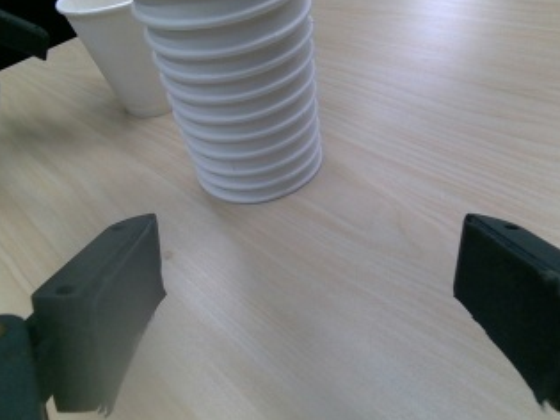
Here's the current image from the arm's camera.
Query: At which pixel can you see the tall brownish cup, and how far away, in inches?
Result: No tall brownish cup in this image
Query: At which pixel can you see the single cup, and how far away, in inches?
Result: column 116, row 57, 11.2 inches
